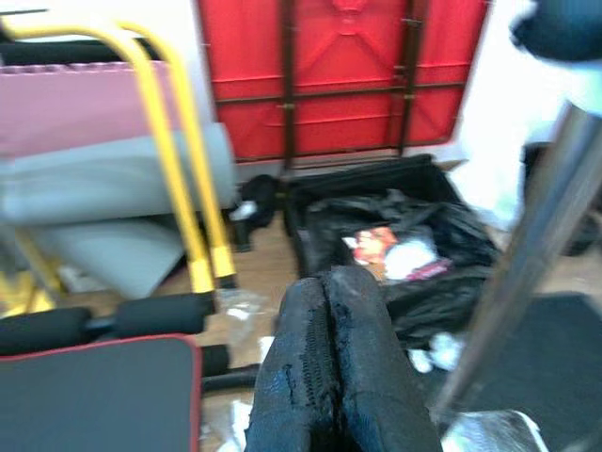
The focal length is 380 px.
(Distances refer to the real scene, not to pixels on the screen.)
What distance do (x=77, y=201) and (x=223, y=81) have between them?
1.758 ft

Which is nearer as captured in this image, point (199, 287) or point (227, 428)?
point (227, 428)

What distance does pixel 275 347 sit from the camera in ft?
0.244

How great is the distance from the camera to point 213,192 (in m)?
1.145

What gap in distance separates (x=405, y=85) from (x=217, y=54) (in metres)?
0.586

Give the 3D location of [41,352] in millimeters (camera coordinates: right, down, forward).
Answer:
(-334, 161, 470)

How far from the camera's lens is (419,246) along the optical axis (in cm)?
109.1

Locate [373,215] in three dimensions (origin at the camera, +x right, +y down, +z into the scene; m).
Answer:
(0.185, -0.024, 1.086)

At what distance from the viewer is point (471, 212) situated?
1.043m

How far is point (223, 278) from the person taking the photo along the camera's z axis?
1.127 meters

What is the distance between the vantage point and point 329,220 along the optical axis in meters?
1.088

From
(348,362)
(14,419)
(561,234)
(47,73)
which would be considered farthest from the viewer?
(47,73)

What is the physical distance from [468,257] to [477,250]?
3.0 centimetres

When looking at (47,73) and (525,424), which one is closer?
(525,424)

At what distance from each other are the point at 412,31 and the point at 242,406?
110.9cm

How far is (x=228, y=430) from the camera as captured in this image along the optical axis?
0.845 meters

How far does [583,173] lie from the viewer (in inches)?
5.37

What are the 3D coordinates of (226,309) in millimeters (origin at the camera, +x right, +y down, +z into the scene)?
(-233, 242, 1072)

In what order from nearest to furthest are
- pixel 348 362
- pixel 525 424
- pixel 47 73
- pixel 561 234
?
pixel 348 362 → pixel 561 234 → pixel 525 424 → pixel 47 73

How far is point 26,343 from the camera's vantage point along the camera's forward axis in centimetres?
49.4

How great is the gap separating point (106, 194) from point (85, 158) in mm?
120

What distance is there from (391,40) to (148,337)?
1.078 metres
